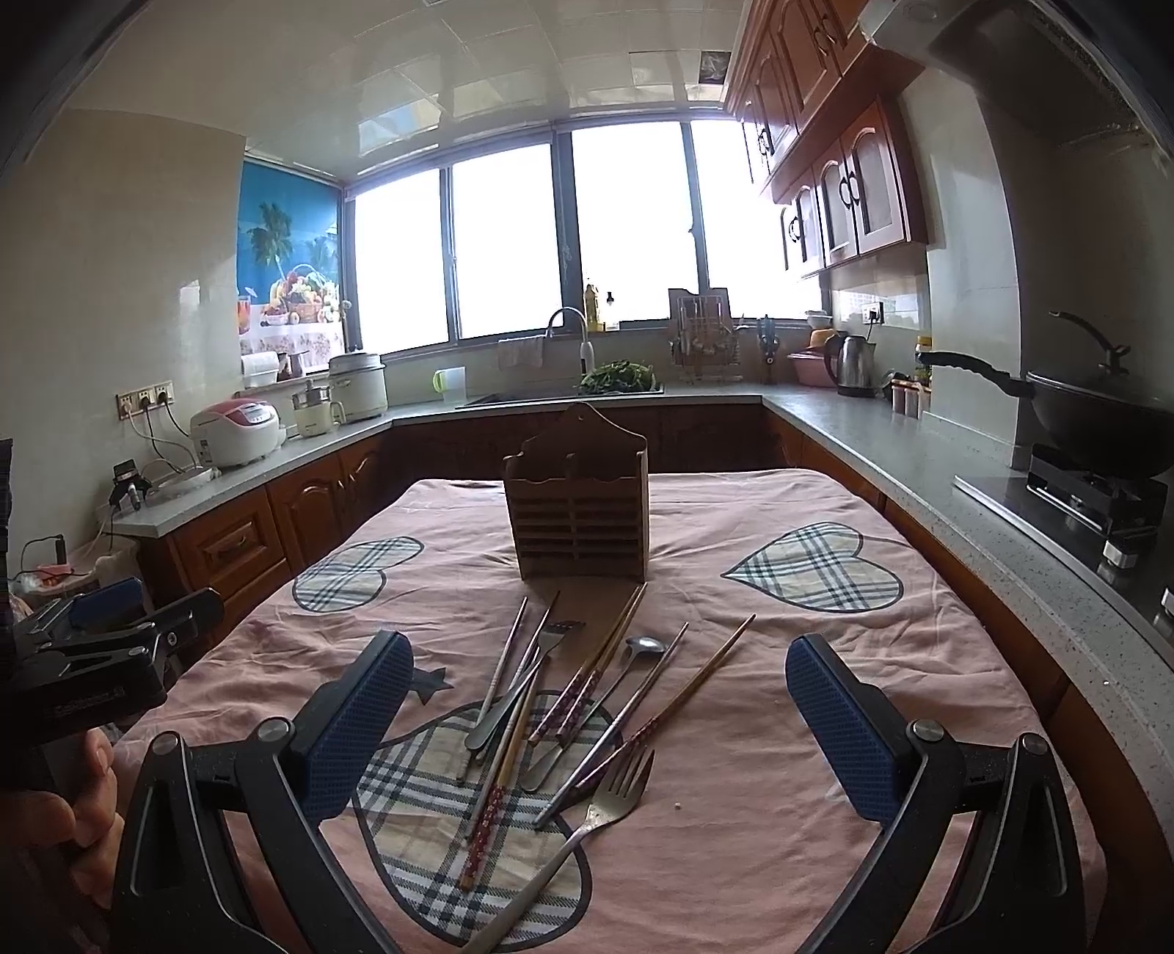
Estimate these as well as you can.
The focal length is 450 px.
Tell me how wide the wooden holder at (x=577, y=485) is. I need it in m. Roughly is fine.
about 0.15 meters

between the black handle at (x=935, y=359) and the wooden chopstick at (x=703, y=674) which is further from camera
the black handle

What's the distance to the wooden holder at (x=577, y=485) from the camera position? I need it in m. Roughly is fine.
about 0.45 meters

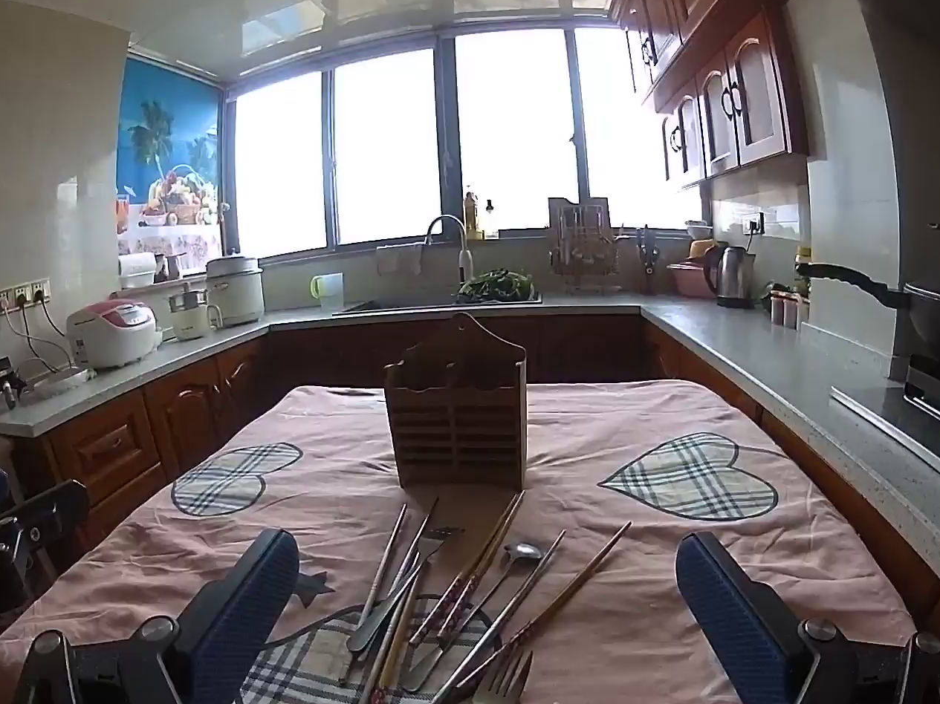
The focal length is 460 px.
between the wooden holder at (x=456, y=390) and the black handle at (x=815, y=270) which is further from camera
the black handle

